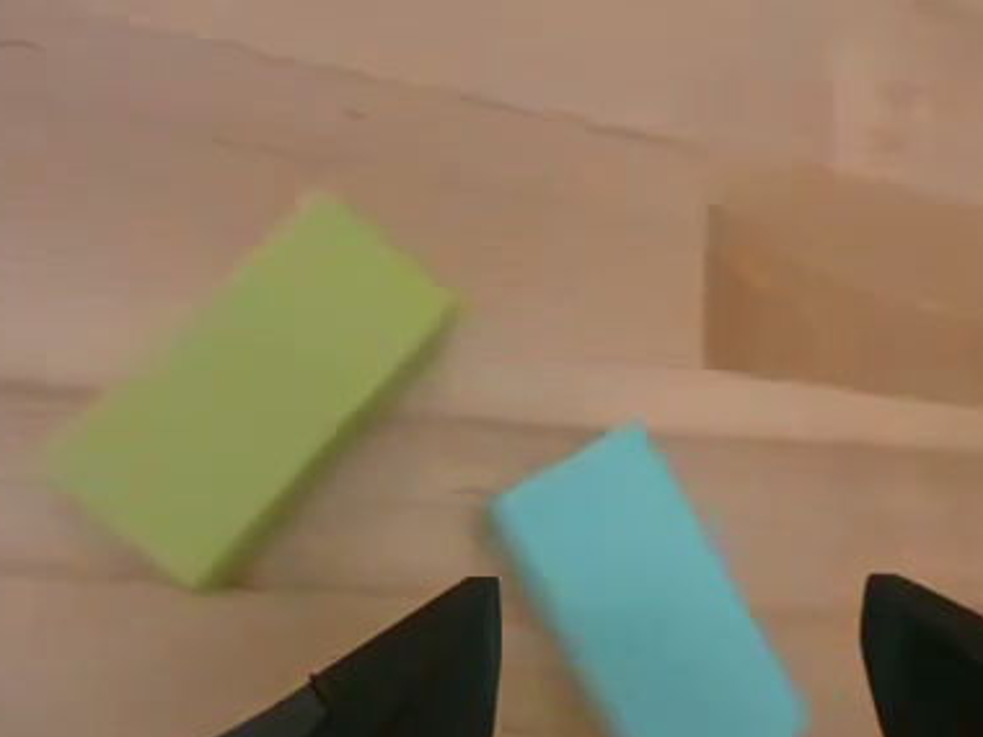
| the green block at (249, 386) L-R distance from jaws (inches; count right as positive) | -2.4 |
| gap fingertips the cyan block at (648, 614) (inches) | 1.2 |
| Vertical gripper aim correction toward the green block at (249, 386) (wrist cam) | up |
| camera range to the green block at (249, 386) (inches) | 5.0 |
